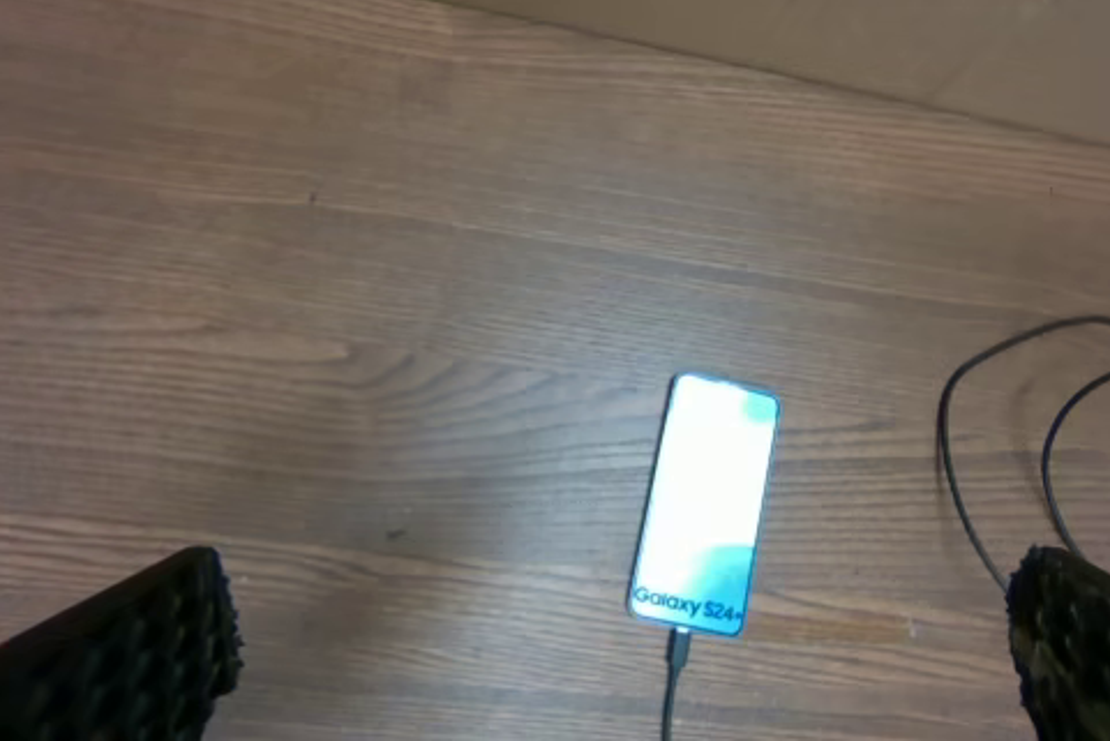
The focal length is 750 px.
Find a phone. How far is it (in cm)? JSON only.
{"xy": [716, 453], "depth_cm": 49.3}
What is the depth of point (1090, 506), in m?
0.548
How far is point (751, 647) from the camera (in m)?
0.479
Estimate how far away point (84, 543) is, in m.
0.420
